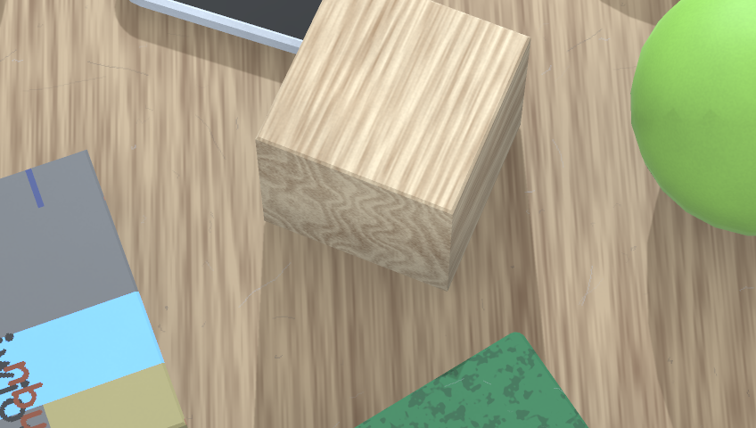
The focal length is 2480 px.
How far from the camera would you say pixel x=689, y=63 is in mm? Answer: 669 millimetres
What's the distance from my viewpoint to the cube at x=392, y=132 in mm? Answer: 666 millimetres
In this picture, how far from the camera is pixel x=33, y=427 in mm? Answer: 662 millimetres
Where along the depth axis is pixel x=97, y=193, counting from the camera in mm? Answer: 689 millimetres
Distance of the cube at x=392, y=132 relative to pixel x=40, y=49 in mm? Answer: 131 millimetres
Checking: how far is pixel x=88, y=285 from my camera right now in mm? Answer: 678 millimetres
